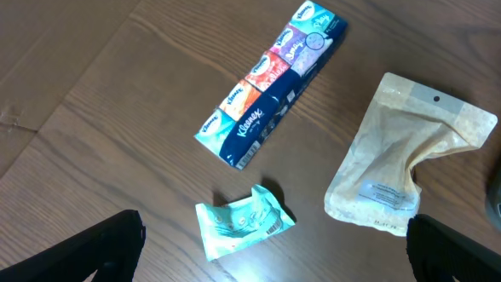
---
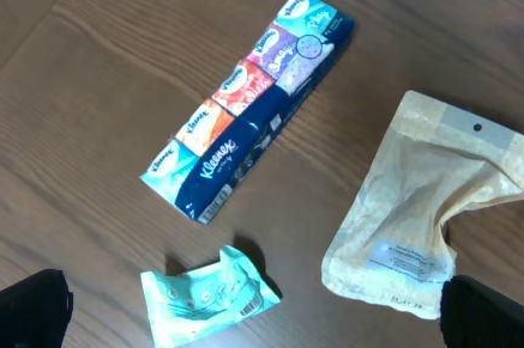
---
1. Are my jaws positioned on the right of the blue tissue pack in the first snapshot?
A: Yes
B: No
B: No
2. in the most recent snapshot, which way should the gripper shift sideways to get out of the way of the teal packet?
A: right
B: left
A: right
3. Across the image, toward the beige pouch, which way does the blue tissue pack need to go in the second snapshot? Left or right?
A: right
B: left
A: right
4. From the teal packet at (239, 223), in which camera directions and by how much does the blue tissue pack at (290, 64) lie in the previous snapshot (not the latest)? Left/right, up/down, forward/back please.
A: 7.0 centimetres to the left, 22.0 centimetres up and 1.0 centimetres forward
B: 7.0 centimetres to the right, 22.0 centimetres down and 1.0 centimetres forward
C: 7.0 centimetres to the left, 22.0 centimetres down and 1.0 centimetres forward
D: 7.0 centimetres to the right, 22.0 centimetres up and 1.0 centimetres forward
D: 7.0 centimetres to the right, 22.0 centimetres up and 1.0 centimetres forward
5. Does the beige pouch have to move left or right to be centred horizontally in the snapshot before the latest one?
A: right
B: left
B: left
